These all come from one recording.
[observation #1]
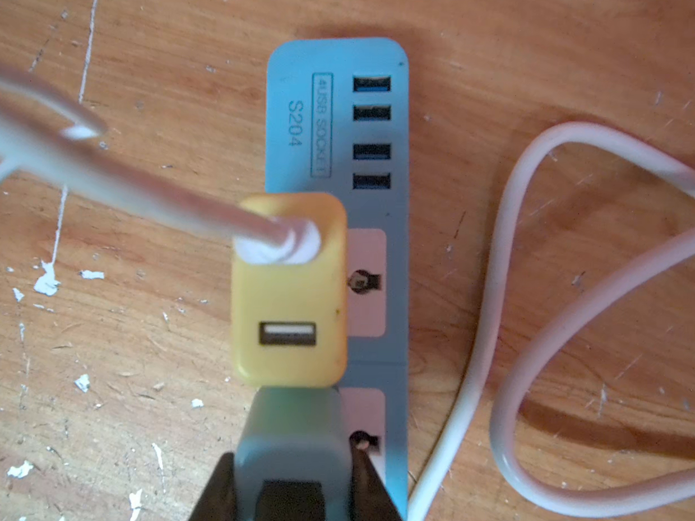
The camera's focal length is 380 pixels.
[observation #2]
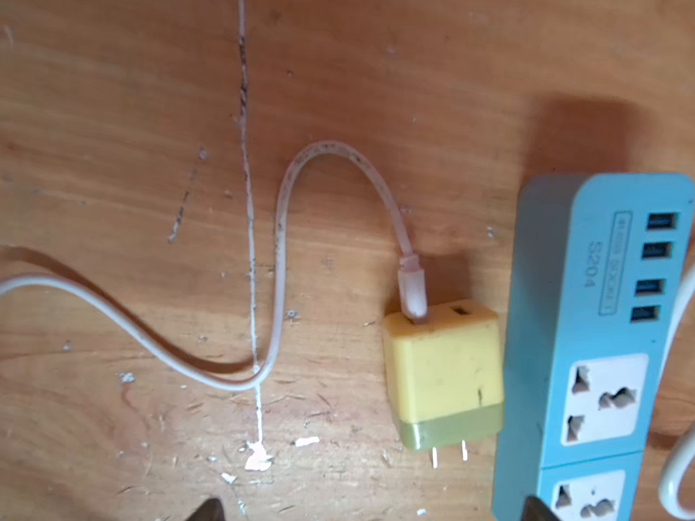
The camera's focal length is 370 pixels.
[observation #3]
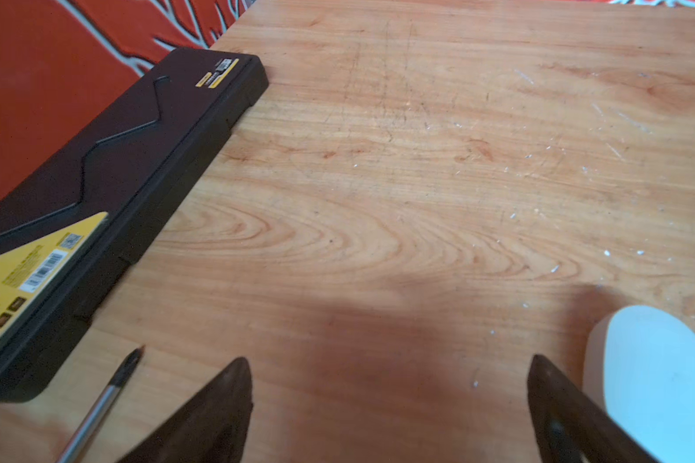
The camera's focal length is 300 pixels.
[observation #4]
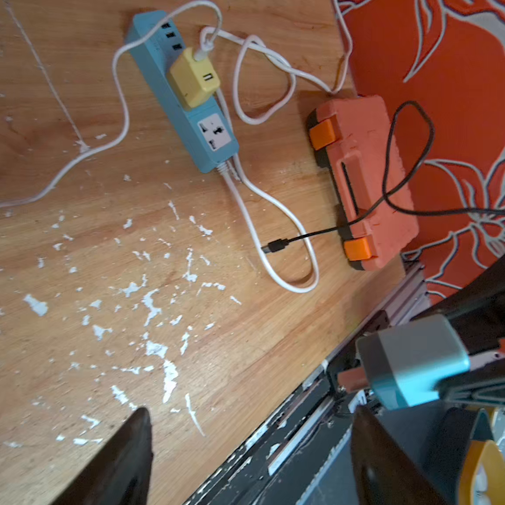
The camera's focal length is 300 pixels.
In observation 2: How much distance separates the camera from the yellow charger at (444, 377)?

The yellow charger at (444, 377) sits about 13.2 centimetres away.

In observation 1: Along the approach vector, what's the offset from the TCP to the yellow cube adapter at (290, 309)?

1.3 centimetres from the fingertips.

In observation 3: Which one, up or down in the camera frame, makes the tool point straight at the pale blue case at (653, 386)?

Down in the wrist-cam view.

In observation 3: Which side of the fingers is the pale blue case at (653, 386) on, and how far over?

My estimate is 10.7 centimetres to the right.

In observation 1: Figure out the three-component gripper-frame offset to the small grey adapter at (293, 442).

Approximately 0.1 centimetres to the left, 1.9 centimetres up and 0.7 centimetres back.

